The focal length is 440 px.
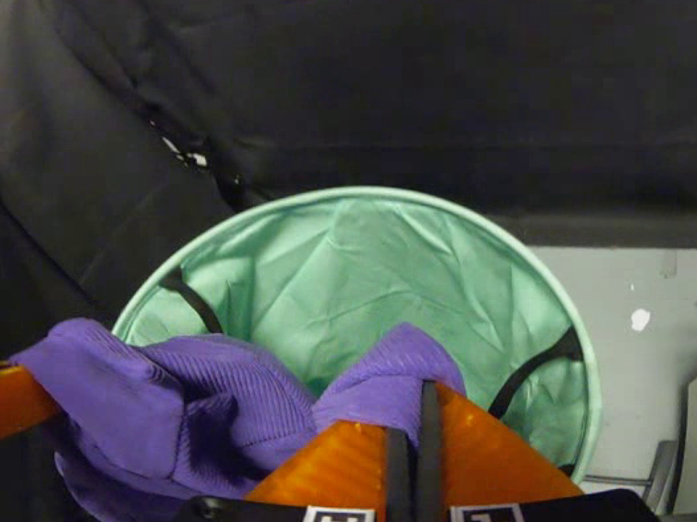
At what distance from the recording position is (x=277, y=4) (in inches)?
23.00

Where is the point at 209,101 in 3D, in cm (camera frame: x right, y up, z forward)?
(-31.3, 38.1, 82.3)

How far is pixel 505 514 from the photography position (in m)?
0.068

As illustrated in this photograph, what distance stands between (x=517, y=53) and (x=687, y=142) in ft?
1.349

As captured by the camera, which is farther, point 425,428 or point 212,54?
point 212,54

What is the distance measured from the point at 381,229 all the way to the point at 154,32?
0.696m

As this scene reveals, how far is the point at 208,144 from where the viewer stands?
92.9 centimetres

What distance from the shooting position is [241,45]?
2.220ft

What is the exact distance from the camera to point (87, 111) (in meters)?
0.685

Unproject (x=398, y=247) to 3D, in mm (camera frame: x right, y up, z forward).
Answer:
(51, 15, 429)

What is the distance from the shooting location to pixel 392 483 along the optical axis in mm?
89

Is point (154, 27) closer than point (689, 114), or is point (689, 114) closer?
point (689, 114)

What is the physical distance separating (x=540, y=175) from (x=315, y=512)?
869 mm

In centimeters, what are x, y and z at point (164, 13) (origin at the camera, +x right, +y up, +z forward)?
(-38.0, 51.8, 62.8)

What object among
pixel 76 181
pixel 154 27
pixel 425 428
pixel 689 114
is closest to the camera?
pixel 425 428

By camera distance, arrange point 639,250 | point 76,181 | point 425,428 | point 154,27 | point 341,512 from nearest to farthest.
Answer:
point 341,512, point 425,428, point 154,27, point 76,181, point 639,250

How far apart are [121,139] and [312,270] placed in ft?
2.021

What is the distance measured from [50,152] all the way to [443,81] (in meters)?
0.803

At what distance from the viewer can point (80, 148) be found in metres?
0.722

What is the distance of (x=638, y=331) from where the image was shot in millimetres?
793

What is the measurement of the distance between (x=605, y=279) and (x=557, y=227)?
7.67 inches

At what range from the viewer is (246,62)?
71.3cm

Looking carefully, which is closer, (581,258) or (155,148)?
(155,148)
